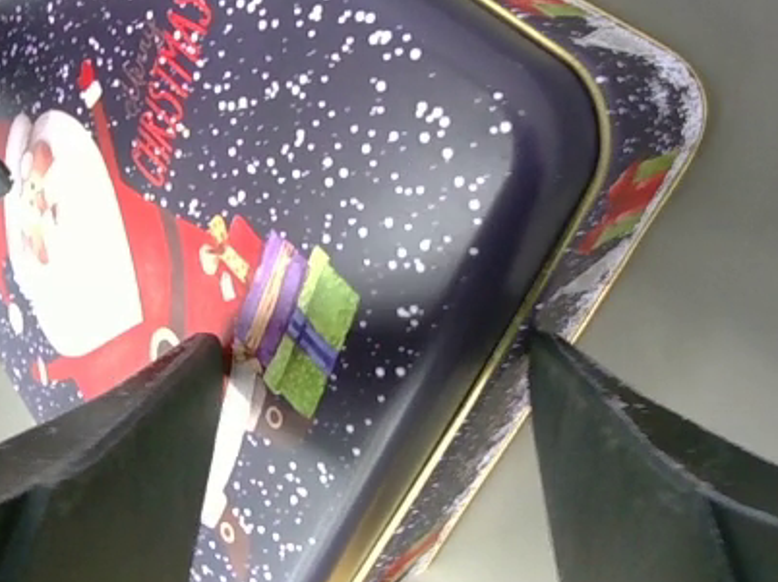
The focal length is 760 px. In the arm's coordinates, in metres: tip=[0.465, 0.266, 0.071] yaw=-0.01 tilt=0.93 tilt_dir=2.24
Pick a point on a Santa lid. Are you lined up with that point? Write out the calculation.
Santa lid: pixel (2, 132)
Spot straight below the gripper: (373, 349)
Gap right in the picture ≈ -0.113 m
Gap up in the picture ≈ 0.038 m
Picture right, in the arm's axes = (cos(yaw), sin(yaw)) = (cos(-0.01), sin(-0.01)) = (1.000, -0.010)
Picture up, in the arm's axes = (-sin(yaw), cos(yaw)) = (0.010, 1.000)
Move = gap right × picture right + gap up × picture up = -0.113 × (1.000, -0.010) + 0.038 × (0.010, 1.000) = (-0.113, 0.039) m
New position = tip + move = (0.465, 0.266) + (-0.113, 0.039) = (0.352, 0.305) m
Length of the move = √((-0.113)² + 0.039²) = 0.120 m
Lined up (within 0.02 m)? 0.120 ≥ 0.02, so no
